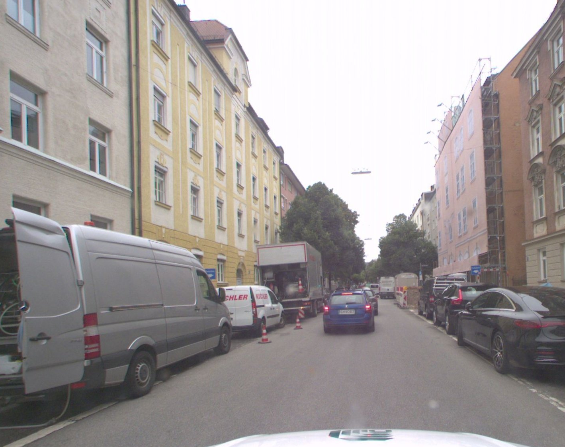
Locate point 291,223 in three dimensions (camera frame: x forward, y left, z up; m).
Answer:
(39.07, -1.18, -0.11)

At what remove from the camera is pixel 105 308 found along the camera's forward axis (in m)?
5.79

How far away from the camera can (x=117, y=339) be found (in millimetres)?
5814

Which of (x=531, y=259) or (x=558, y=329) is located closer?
(x=558, y=329)

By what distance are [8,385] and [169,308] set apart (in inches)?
94.7

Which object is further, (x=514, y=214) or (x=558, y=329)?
(x=514, y=214)

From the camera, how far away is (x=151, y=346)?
22.5 ft

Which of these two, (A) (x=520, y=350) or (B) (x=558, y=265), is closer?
(A) (x=520, y=350)

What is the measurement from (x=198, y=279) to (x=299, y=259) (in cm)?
1091

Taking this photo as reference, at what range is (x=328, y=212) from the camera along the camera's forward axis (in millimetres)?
38816

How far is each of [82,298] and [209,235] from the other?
796 inches

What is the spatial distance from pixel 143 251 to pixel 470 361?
6342 mm

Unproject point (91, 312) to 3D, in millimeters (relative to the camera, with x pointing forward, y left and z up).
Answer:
(5514, 2429, -1192)

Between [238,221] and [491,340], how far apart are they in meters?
26.7

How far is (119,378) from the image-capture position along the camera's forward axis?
5.60 meters

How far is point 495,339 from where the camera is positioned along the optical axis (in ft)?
20.2

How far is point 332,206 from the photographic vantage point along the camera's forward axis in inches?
1516

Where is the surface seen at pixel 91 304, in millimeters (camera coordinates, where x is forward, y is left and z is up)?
(5537, 2433, -1091)

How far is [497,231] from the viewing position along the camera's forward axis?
2600 centimetres

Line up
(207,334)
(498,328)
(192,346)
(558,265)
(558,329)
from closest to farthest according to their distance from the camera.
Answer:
(558,329), (498,328), (192,346), (207,334), (558,265)

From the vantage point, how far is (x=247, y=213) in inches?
1304

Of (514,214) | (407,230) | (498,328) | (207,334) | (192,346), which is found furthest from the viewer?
(407,230)

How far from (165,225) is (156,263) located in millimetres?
13828
